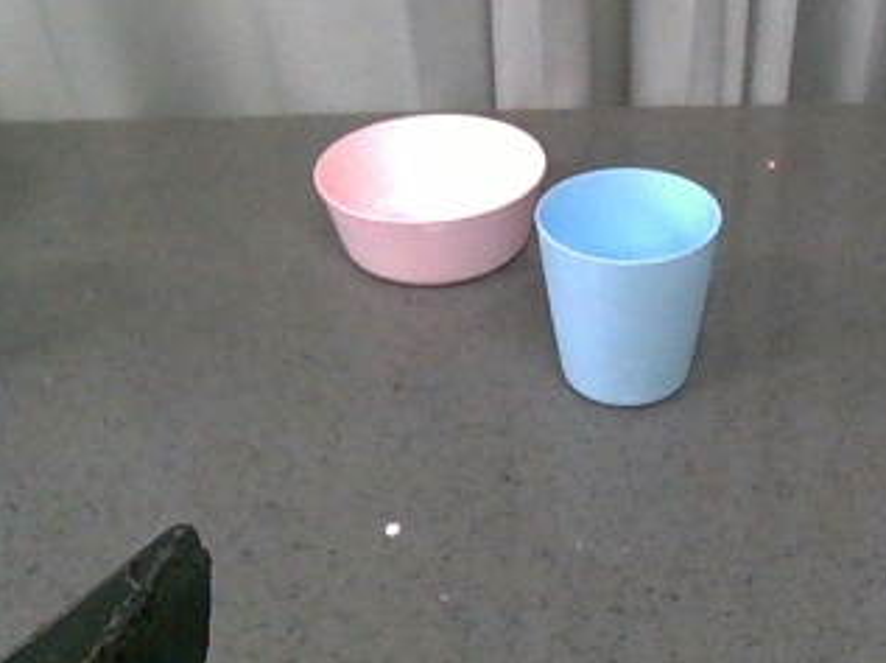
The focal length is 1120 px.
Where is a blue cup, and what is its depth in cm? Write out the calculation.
Pixel: (624, 233)
Opposite edges: (627, 169), (627, 404)
Size in pixels = 404 - 169 = 235 px
True size ≈ 10.4 cm
Distance = focal length × true size / size in pixels = 1120 × 10.4 / 235 = 49.6 cm
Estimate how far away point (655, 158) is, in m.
0.686
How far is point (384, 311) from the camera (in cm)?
54.5
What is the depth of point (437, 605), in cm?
39.2
